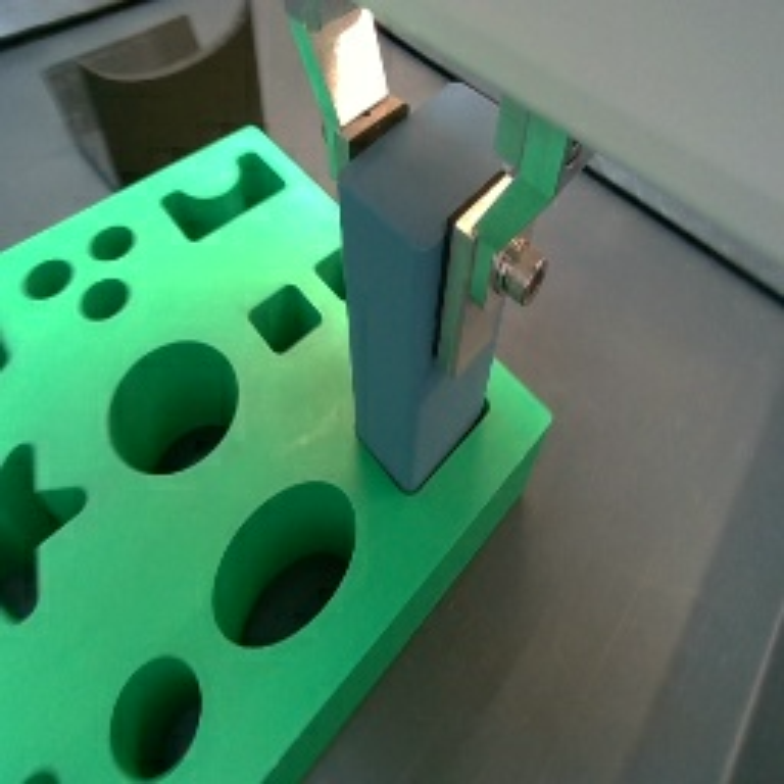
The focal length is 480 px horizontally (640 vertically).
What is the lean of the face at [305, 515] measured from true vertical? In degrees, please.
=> ~1 degree
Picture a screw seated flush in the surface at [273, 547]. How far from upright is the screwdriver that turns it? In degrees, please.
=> ~89 degrees
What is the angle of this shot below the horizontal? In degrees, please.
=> ~52 degrees
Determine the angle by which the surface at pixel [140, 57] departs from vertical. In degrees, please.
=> ~49 degrees
